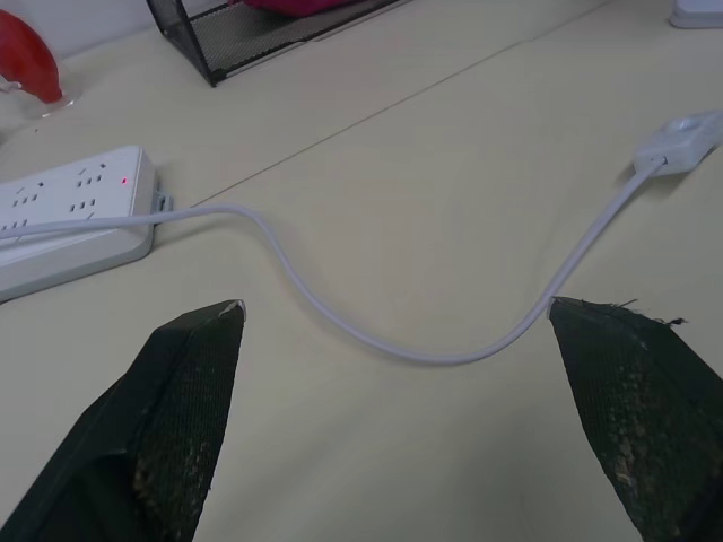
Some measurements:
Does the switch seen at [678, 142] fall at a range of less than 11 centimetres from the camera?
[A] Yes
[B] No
[B]

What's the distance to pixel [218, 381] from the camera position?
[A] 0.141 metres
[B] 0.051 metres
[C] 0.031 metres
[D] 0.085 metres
[D]

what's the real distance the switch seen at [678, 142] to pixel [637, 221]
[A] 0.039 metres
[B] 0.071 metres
[A]

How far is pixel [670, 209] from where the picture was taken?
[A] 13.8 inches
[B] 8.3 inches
[B]

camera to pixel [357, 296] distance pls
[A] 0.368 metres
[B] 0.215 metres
[B]

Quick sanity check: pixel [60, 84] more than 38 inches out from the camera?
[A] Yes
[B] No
[B]

